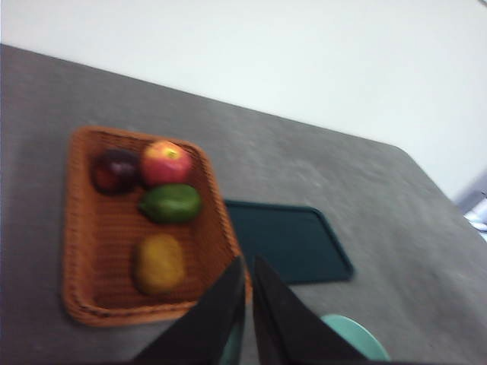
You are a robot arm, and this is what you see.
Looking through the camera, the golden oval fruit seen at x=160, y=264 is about 15 inches away.
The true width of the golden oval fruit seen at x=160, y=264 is 2 inches.
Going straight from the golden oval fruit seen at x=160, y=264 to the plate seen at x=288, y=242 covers 11 inches.
